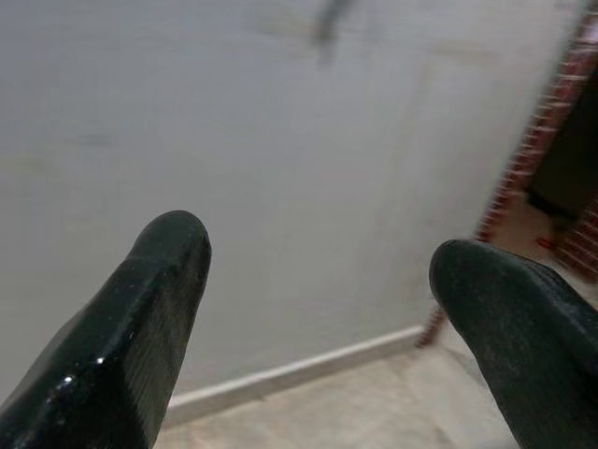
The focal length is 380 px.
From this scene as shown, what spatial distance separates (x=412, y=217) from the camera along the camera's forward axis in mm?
795

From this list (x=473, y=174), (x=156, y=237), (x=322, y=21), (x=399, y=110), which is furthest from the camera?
(x=473, y=174)

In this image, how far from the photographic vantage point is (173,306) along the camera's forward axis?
7.4 cm

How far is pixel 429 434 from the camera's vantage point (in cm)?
87.1

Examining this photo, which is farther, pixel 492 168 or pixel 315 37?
pixel 492 168

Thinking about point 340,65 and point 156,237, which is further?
point 340,65

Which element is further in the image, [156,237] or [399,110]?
[399,110]

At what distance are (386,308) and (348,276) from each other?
179mm

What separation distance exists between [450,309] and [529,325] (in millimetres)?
29

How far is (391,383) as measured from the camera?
0.963m

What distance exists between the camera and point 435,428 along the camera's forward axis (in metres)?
0.884

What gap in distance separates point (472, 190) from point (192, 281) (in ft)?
2.769

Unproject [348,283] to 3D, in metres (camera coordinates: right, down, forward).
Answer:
(0.102, 0.132, 0.810)

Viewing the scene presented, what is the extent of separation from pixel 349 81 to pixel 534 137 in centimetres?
48.1

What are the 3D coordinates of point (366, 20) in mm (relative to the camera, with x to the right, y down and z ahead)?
(90, -276, 516)

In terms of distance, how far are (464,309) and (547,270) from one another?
22 mm

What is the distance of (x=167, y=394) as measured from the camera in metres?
0.076

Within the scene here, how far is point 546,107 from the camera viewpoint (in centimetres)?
77.0

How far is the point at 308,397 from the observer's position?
90.4 centimetres

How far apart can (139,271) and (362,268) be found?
75.6cm

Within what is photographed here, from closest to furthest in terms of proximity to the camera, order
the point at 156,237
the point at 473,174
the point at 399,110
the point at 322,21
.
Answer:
1. the point at 156,237
2. the point at 322,21
3. the point at 399,110
4. the point at 473,174

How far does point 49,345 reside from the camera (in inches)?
2.37

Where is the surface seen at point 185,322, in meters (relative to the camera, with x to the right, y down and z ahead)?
(-0.025, 0.022, 0.083)
